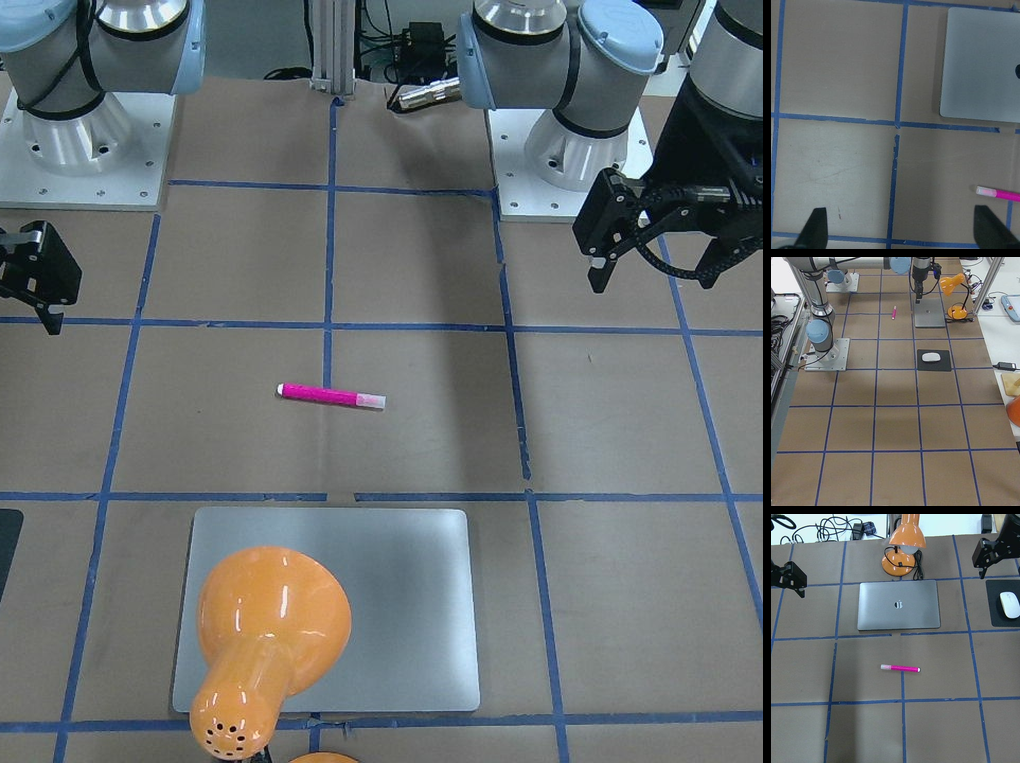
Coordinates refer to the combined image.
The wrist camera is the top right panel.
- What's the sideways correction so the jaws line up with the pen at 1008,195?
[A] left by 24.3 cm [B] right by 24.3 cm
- [B] right by 24.3 cm
